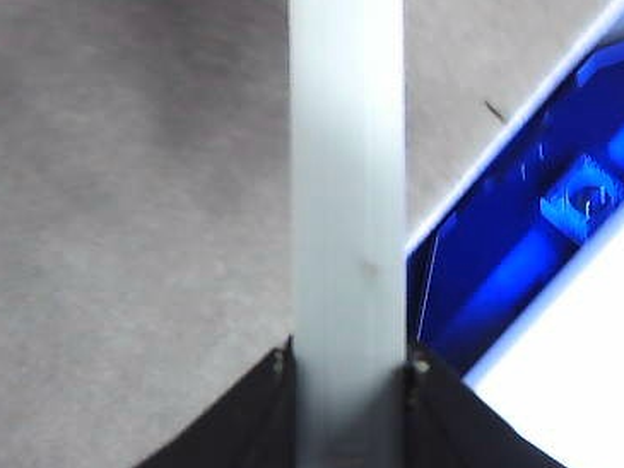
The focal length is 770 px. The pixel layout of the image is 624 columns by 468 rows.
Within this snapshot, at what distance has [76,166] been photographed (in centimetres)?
27.1

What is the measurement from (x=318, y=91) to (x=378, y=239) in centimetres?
2.4

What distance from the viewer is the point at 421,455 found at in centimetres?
11.1

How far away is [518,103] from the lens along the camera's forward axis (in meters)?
0.26

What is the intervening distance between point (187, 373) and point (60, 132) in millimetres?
94

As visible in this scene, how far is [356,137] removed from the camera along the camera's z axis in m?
0.11

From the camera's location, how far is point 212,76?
0.870 feet

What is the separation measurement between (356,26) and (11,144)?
195mm

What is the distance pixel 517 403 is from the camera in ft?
0.87

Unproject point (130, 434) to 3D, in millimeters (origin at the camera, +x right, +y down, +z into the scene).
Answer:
(-62, 69, 274)

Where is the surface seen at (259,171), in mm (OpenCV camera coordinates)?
(-18, -21, 266)

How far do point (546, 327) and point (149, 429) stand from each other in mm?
141

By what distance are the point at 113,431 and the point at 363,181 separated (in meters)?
0.19

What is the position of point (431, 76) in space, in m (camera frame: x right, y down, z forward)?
(0.040, -0.053, 0.259)

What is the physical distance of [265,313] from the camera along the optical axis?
26.8cm

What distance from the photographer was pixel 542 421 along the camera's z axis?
10.42 inches

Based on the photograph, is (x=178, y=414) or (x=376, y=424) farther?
(x=178, y=414)

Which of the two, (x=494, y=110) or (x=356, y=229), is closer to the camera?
(x=356, y=229)

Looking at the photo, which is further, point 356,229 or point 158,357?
point 158,357

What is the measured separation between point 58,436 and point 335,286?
19.5 centimetres

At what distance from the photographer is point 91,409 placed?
0.28 metres
